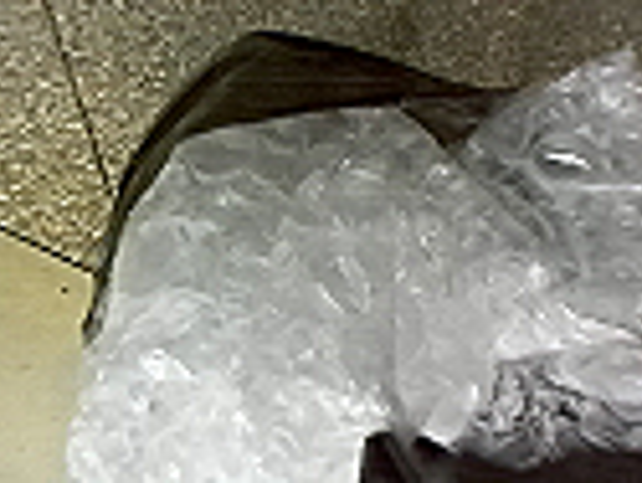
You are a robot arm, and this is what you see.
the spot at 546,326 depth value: 148 mm
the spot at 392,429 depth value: 127 mm
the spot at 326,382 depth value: 130 mm
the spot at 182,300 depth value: 143 mm
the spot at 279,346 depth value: 133 mm
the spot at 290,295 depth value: 136 mm
